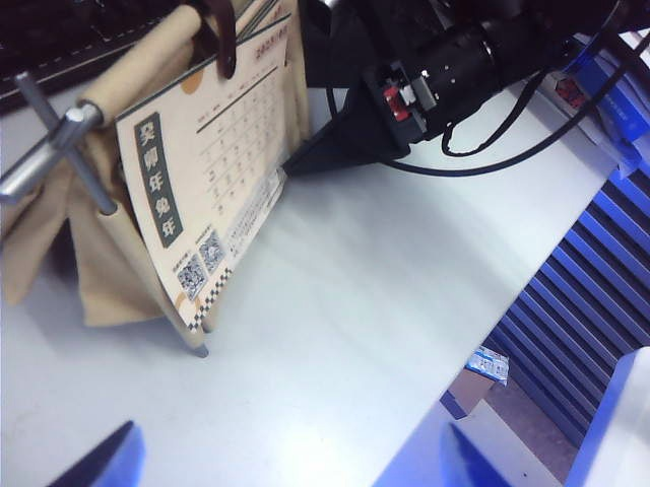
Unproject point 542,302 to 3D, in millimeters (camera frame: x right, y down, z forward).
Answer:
(473, 132, 1048)

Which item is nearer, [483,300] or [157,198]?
[157,198]

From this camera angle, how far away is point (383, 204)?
0.381 m

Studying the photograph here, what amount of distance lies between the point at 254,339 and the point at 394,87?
0.175m

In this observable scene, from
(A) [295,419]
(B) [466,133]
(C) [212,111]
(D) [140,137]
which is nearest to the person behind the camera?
(D) [140,137]

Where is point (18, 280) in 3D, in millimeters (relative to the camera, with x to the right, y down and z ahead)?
(-150, 17, 220)

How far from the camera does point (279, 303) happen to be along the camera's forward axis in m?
0.305

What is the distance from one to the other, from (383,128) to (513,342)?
102.5cm

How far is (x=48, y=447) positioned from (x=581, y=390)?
1134 mm

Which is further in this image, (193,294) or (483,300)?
(483,300)

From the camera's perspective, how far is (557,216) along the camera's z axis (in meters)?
0.453

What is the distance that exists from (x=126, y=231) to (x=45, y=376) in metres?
0.113

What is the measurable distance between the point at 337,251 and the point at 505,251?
15.9cm

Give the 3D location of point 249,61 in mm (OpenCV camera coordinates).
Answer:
(-41, -90, 228)

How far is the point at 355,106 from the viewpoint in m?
0.288

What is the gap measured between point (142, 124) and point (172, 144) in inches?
0.91

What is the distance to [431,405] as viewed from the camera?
12.09 inches

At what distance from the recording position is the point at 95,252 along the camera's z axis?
0.212 meters

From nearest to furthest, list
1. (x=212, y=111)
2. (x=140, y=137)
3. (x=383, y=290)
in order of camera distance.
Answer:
(x=140, y=137), (x=212, y=111), (x=383, y=290)

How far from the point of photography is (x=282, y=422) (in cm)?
27.0

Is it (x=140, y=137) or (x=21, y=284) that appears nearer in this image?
(x=140, y=137)

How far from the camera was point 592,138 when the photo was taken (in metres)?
0.542

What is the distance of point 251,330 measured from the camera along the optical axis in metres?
0.290
